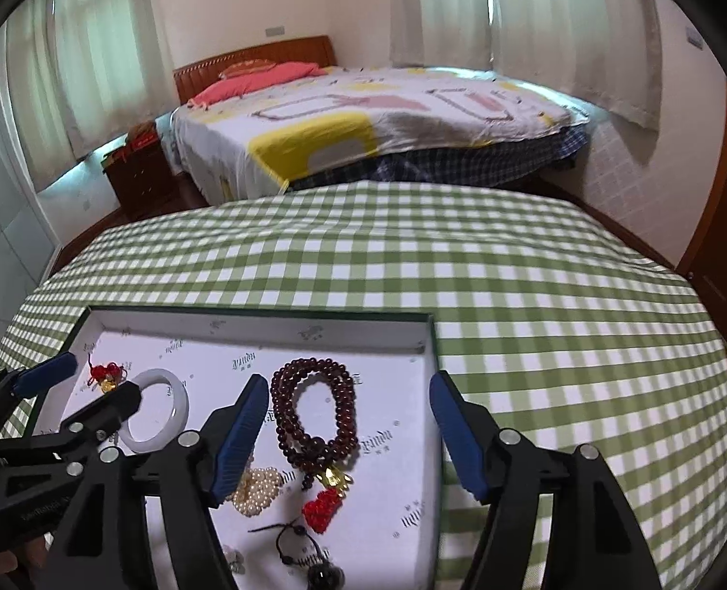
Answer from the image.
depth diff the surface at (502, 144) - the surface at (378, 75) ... -50.8 cm.
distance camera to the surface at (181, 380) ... 18.5 cm.
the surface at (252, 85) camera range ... 146.0 cm.
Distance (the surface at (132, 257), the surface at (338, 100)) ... 54.9 cm.
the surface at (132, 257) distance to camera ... 31.7 cm.
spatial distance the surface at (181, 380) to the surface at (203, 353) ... 2.7 cm.
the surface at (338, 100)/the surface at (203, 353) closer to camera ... The surface at (203, 353).
